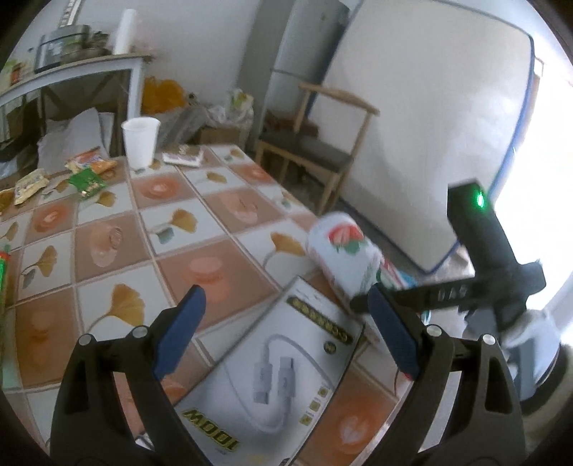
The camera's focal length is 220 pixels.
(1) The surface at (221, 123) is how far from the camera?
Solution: Seen from the camera, the surface at (221, 123) lies at a depth of 132.6 centimeters.
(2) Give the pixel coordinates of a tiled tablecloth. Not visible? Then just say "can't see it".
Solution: (179, 222)
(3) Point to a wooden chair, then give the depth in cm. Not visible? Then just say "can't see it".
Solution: (312, 151), 91.7 centimeters
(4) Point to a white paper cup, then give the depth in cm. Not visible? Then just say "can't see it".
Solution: (140, 142), 30.4 centimeters
